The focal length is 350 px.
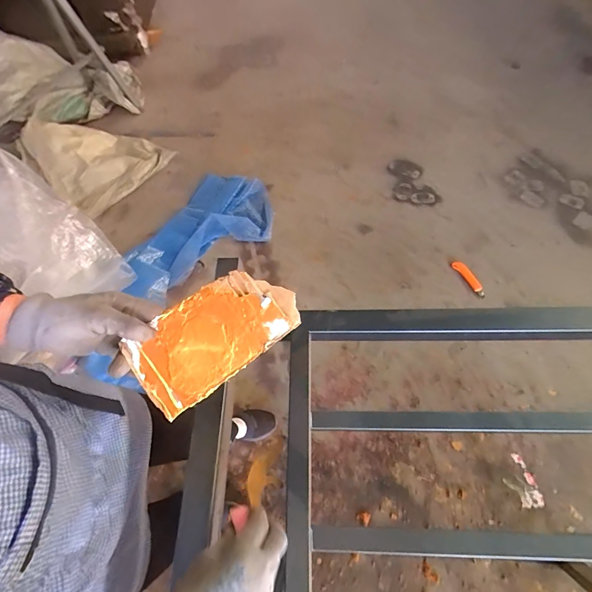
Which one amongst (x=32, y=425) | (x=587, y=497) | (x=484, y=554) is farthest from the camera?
(x=587, y=497)

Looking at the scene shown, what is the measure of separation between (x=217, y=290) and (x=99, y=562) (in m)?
0.373

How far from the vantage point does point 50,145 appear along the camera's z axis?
1822mm

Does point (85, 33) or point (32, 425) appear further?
point (85, 33)

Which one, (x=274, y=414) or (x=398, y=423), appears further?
(x=274, y=414)

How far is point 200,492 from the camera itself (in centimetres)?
45.1

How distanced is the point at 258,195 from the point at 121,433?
53.78 inches

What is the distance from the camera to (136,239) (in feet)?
5.972

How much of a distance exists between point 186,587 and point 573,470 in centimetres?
130.1

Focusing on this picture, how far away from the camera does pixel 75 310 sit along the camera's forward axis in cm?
34.9

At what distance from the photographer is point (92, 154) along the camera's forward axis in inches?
74.85

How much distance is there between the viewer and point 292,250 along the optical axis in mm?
1516

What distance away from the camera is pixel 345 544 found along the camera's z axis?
1.362 ft

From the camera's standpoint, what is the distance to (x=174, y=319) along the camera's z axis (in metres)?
0.407

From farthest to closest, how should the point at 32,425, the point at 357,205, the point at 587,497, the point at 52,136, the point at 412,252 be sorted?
the point at 52,136, the point at 357,205, the point at 412,252, the point at 587,497, the point at 32,425

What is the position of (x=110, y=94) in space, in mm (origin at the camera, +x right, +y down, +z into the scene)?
(-1166, -1263, 2167)

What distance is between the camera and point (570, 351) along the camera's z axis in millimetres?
1150

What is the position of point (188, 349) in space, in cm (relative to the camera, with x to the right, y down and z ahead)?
(-12.4, 6.2, 39.9)

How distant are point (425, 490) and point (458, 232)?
3.546 ft

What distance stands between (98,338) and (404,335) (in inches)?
16.54

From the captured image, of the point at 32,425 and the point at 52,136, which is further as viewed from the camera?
the point at 52,136

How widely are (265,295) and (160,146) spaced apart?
1983 mm

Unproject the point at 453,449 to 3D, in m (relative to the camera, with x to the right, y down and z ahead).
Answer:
(0.515, 0.501, 1.127)
